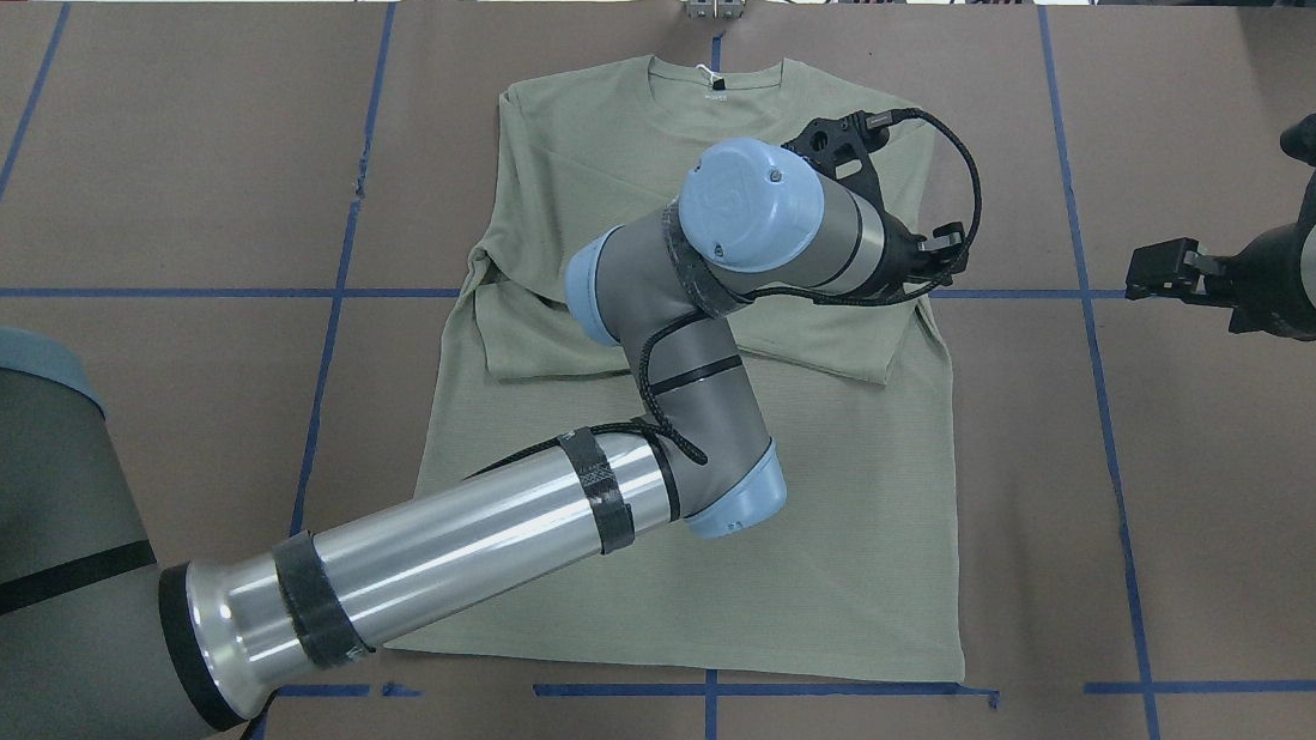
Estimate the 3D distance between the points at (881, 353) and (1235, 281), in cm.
36.4
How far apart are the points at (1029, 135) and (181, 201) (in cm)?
96.5
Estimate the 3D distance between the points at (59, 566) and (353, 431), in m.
0.424
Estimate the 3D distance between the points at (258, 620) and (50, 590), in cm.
9.2
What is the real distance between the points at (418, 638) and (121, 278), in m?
0.524
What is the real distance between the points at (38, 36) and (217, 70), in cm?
23.7
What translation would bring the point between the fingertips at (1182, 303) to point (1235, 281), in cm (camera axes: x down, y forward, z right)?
-0.2, -11.9, -2.8
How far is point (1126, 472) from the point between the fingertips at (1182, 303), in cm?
21.4
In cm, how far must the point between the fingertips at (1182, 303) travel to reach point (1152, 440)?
21.7
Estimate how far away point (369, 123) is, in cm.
97.3
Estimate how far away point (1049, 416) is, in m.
0.855
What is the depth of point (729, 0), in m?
1.008
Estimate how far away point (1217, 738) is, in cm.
74.8
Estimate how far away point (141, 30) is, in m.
1.023
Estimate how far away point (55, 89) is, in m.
0.982
